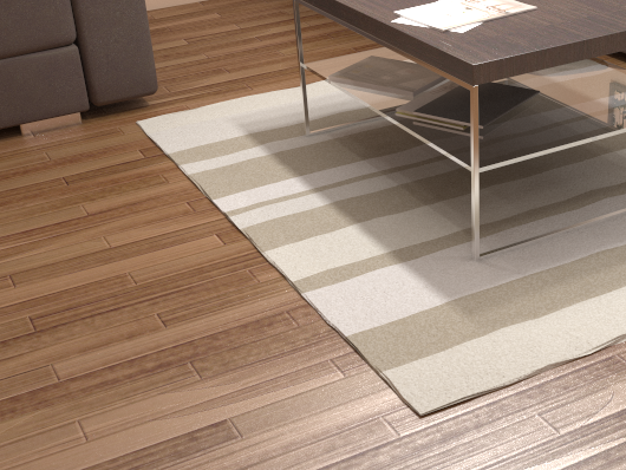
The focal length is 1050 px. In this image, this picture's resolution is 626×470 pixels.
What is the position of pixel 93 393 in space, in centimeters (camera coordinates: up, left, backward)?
(-36, 50, -243)

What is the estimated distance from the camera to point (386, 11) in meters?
3.04

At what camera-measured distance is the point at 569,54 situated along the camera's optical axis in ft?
8.77

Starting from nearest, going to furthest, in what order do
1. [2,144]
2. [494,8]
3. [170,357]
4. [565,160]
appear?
[170,357]
[494,8]
[565,160]
[2,144]

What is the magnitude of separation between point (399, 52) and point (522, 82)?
567 mm

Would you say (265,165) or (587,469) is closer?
(587,469)

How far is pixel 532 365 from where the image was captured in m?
2.35

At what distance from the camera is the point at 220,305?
2.73 meters

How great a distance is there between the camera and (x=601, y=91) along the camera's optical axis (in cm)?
315

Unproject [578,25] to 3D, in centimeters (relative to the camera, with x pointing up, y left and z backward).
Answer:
(57, -72, -279)

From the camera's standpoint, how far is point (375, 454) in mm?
2143

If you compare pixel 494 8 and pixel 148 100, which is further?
pixel 148 100

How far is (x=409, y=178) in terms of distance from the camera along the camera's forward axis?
10.9ft

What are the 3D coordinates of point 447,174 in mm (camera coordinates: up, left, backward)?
(195, -429, -3330)

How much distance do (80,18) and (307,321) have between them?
1.77 meters

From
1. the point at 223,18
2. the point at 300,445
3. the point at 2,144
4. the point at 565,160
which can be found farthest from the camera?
the point at 223,18

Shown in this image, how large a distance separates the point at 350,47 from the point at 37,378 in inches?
100

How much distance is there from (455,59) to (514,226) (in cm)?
58

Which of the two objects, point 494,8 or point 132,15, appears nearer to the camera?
point 494,8

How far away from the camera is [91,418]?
2.34 metres

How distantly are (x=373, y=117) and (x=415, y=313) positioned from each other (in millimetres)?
1358

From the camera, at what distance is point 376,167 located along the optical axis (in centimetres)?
342

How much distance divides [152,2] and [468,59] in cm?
315
